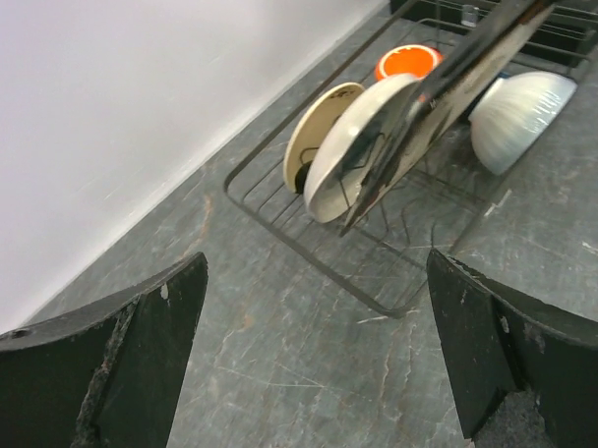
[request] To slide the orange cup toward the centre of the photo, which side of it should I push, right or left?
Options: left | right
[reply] right
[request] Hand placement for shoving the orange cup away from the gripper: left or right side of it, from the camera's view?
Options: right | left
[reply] left
